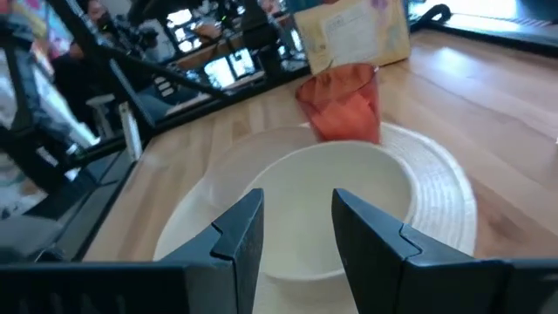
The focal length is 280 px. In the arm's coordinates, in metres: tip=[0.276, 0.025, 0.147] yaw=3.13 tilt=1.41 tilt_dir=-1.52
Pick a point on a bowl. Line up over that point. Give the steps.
Bowl: pixel (350, 165)
Going straight down, the gripper lands: below the picture
Error right in the picture ≈ 0.028 m
Error up in the picture ≈ 0.153 m
Picture right, in the arm's axes = (cos(yaw), sin(yaw)) = (cos(3.13), sin(3.13)) = (-1.000, 0.012)
Picture up, in the arm's axes = (-sin(yaw), cos(yaw)) = (-0.012, -1.000)
Move = error right * picture right + error up * picture up = 0.028 * (-1.000, 0.012) + 0.153 * (-0.012, -1.000) = (-0.030, -0.153) m
New position = tip + move = (0.276, 0.025) + (-0.030, -0.153) = (0.246, -0.128) m
Distance to move = sqrt((-0.030)^2 + (-0.153)^2) = 0.156 m
Lined up already (within 0.02 m)? 0.156 >= 0.02, so no
